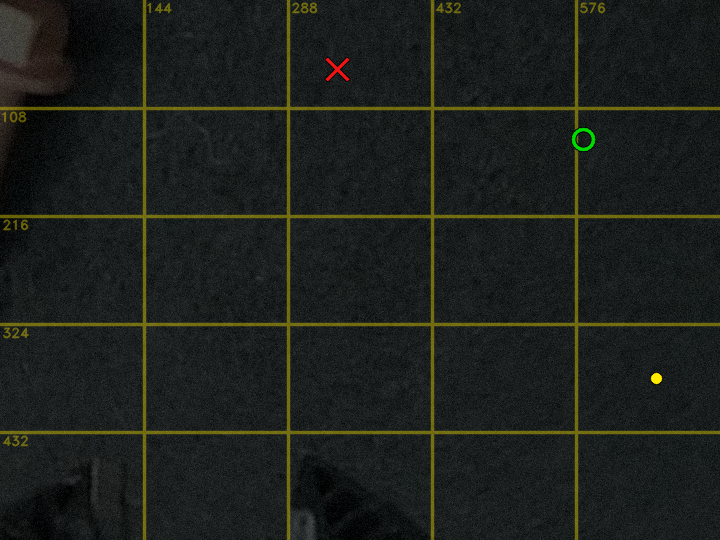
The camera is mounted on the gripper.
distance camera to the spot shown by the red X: 16.0 centimeters
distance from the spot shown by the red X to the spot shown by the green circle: 3.8 centimeters
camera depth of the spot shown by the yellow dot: 19.0 centimeters
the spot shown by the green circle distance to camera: 17.1 centimeters
